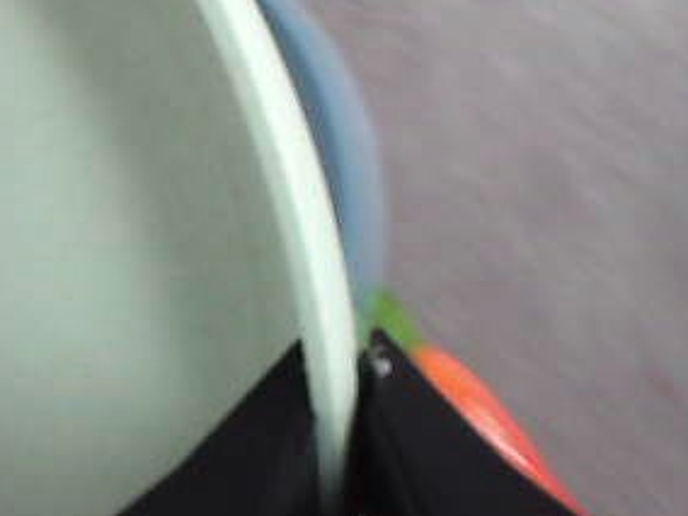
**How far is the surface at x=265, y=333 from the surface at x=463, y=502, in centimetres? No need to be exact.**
Straight line: 7 centimetres.

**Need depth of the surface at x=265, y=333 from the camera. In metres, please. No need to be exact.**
0.15 metres, roughly.

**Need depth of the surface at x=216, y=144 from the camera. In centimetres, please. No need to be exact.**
The camera is 15 centimetres from the surface at x=216, y=144.

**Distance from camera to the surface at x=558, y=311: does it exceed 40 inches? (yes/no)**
No

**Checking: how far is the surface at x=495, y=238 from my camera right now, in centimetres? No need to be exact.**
I'd say 55 centimetres.

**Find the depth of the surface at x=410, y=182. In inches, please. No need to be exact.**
22 inches.

